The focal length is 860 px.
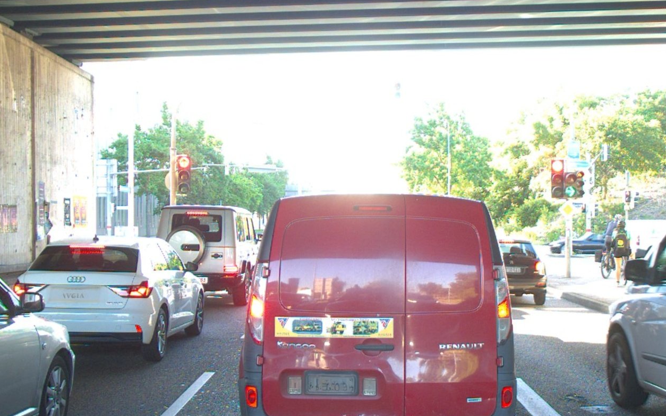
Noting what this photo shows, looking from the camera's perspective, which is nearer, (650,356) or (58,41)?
(650,356)

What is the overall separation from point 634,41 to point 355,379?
49.8ft

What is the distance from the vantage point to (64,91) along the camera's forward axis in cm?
1846

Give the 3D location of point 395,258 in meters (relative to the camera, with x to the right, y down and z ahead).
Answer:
(0.37, 0.28, 5.09)

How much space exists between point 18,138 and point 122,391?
8951 mm

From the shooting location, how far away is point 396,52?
18950mm

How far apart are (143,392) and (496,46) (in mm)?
12708

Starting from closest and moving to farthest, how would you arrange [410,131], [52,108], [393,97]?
[52,108]
[393,97]
[410,131]

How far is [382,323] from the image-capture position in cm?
501

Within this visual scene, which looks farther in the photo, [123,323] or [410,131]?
[410,131]

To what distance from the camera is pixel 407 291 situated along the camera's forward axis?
5040mm

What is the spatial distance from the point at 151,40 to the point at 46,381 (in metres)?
12.8

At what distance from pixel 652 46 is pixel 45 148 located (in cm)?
1274

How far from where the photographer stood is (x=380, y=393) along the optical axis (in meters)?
5.02

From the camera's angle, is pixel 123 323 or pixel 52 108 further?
pixel 52 108

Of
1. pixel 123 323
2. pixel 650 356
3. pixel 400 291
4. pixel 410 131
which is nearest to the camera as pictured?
pixel 400 291

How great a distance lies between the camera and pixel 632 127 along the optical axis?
6782 centimetres

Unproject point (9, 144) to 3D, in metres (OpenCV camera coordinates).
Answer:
(-5.71, -1.07, 15.59)

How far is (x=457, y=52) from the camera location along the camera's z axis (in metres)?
18.9

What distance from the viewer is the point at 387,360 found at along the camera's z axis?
16.4ft

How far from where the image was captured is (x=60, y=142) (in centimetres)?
1811

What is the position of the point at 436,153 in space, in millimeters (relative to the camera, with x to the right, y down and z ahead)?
(9123, -4568, 74956)

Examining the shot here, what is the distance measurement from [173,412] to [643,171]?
7137 centimetres
